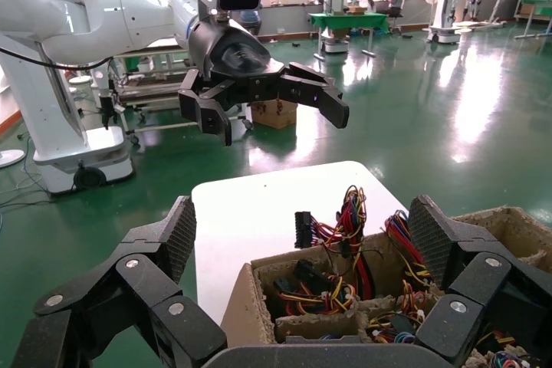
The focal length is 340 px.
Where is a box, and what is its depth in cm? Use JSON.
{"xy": [272, 113], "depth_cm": 304.9}
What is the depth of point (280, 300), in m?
0.395
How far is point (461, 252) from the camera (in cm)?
10.7
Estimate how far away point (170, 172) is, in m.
2.360
